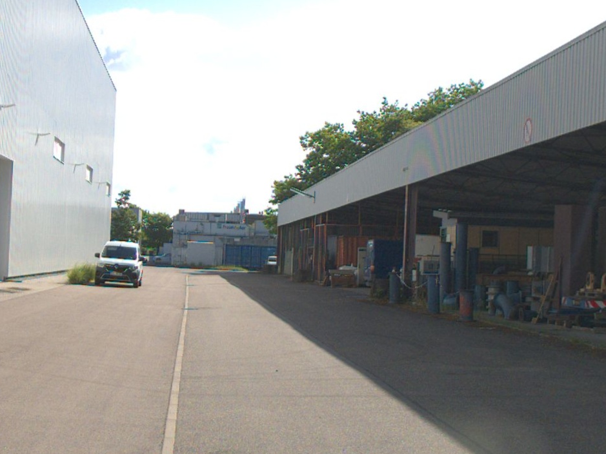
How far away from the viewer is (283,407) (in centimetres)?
1041

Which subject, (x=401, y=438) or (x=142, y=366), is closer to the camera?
(x=401, y=438)

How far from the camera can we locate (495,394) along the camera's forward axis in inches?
458

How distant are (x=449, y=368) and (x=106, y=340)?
227 inches

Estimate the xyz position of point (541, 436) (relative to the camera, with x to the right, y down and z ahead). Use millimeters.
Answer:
(2009, 1690, 9044)

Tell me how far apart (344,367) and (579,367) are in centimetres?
357

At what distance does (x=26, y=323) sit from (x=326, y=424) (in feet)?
35.7

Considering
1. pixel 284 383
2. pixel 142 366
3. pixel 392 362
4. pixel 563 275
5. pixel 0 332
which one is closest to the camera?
pixel 284 383

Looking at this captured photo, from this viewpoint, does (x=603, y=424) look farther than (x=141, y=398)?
No

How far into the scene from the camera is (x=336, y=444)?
27.8ft

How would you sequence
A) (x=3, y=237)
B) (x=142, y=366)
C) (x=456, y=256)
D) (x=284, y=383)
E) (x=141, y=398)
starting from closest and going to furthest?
(x=141, y=398) < (x=284, y=383) < (x=142, y=366) < (x=456, y=256) < (x=3, y=237)

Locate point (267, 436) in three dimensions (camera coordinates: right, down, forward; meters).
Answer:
(-0.30, 1.71, 8.90)

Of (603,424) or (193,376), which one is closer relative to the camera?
(603,424)

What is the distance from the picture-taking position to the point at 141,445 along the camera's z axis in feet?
27.2

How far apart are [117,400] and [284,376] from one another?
3.08 metres

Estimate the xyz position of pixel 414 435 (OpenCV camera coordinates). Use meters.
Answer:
(0.93, 1.68, 8.90)

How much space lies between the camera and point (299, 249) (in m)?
73.8

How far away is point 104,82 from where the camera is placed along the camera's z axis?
76600 mm

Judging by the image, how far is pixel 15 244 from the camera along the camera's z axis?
131 feet

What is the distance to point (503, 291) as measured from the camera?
27877mm

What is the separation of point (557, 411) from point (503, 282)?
72.3 feet

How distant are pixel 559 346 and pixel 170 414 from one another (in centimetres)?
1089

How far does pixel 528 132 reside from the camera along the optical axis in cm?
2395
